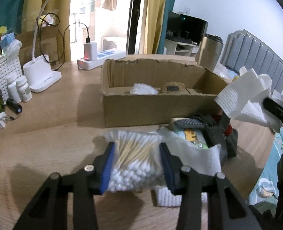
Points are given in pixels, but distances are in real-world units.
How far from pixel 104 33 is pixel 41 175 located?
267.0 cm

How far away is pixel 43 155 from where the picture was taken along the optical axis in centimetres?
12.5

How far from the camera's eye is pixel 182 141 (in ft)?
0.45

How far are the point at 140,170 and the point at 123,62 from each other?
0.20m

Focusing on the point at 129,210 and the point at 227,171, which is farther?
the point at 227,171

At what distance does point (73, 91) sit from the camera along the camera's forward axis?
24.2cm

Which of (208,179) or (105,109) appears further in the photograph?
(105,109)

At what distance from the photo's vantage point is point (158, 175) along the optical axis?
10.0cm

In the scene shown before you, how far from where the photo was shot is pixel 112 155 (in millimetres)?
104

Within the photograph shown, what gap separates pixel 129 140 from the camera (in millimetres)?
128

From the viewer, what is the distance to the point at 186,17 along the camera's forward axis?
1314mm

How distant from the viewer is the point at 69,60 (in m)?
0.44

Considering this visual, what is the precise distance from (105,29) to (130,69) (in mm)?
2490

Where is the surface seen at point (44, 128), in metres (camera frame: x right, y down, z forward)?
(-0.168, 0.023, 0.158)

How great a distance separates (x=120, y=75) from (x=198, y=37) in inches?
71.70

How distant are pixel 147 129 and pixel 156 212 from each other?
124 mm

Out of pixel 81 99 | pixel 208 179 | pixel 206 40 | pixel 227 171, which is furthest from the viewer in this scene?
pixel 206 40

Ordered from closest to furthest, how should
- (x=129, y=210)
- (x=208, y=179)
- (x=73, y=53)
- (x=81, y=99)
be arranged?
(x=208, y=179), (x=129, y=210), (x=81, y=99), (x=73, y=53)

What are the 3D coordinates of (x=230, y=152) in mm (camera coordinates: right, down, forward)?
(152, 63, 157)

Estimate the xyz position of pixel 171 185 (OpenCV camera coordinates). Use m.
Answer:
(0.020, 0.046, 0.067)

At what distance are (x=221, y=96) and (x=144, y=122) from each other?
0.13 m

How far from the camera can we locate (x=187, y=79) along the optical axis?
0.28 metres

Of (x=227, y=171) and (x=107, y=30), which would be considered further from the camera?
(x=107, y=30)
